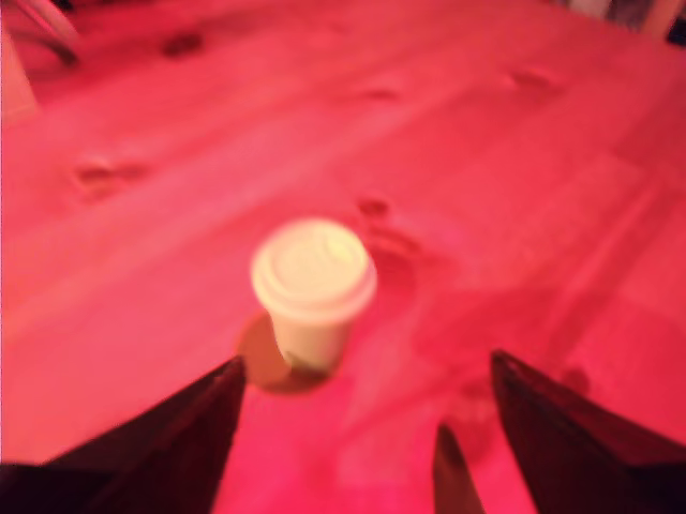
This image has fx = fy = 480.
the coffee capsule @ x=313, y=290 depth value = 13.1cm
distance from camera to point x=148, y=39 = 33.4cm
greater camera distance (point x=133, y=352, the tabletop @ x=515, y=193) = the tabletop @ x=515, y=193
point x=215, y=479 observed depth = 10.9cm
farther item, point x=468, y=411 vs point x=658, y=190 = point x=658, y=190
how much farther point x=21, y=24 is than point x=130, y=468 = 26.1cm
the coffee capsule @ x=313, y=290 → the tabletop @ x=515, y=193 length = 15.2cm
